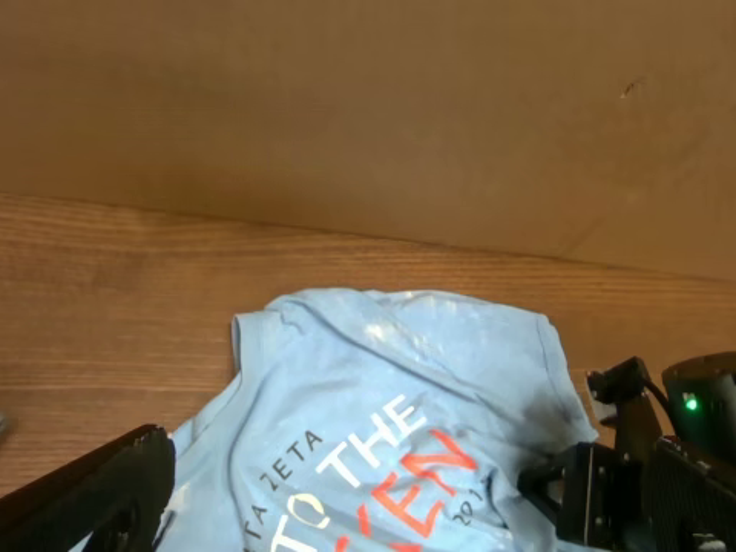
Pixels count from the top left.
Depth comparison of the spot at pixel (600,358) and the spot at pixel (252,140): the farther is the spot at pixel (600,358).
